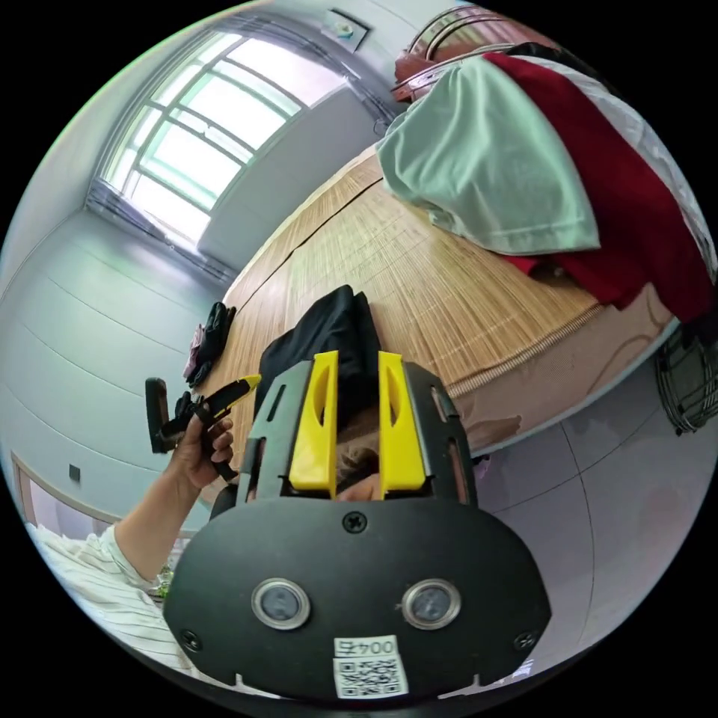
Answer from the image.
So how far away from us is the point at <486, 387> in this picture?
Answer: About 24.2 centimeters.
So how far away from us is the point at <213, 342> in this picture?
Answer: About 118.0 centimeters.
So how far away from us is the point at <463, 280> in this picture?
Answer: About 30.9 centimeters.
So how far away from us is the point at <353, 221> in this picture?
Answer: About 71.5 centimeters.
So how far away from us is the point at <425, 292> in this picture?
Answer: About 35.6 centimeters.
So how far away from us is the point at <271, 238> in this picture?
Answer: About 183.4 centimeters.
